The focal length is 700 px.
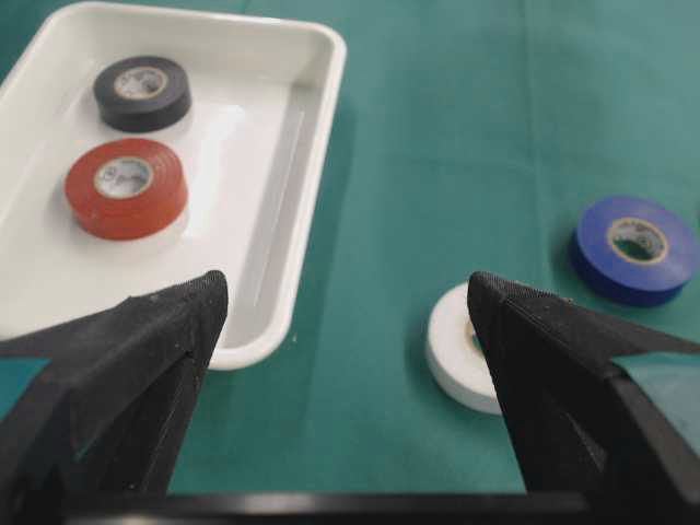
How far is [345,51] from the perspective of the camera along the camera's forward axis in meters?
0.490

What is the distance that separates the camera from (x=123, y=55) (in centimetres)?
53.0

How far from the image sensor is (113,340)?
0.368 ft

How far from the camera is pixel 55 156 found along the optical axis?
0.474 m

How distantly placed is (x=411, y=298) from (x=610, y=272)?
117mm

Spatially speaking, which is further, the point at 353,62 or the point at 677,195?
the point at 353,62

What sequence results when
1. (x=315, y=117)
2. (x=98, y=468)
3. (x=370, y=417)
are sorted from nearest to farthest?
(x=98, y=468)
(x=370, y=417)
(x=315, y=117)

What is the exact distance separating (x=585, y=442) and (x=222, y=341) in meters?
0.288

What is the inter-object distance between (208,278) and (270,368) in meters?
0.233

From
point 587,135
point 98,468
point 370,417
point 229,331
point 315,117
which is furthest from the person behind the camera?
point 587,135

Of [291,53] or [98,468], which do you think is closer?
[98,468]

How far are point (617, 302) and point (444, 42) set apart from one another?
267 mm

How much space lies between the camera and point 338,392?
37.4cm

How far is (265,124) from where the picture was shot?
501 mm

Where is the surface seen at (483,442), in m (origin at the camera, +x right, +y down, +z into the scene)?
(0.075, 0.096, 0.358)

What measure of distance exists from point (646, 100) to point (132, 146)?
15.07 inches

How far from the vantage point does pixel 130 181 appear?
44.3 centimetres

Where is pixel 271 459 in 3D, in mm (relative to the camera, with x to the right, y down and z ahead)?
(-34, 102, 350)

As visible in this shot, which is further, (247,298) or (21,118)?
(21,118)

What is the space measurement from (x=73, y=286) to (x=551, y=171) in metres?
0.322

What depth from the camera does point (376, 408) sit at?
0.369 m

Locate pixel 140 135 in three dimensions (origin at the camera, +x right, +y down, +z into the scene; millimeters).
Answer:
(-139, -85, 487)

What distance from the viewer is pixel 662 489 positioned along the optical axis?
0.086m
